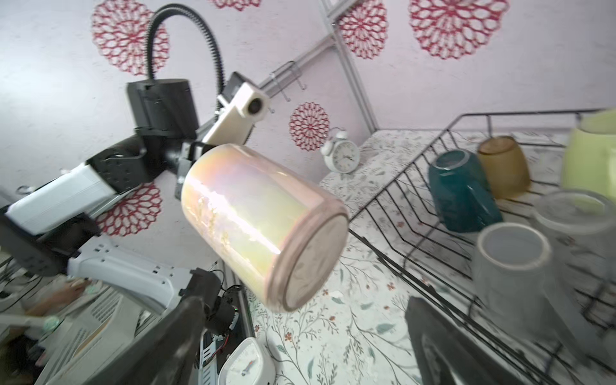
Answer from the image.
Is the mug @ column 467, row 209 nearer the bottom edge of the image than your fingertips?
No.
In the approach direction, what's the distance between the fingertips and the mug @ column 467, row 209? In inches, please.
8.9 in in the pointing direction.
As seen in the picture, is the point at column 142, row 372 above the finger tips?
No.
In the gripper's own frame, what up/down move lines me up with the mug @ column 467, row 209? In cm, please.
Shift 8.8 cm down.
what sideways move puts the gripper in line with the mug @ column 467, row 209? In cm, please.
That's 24.9 cm right.
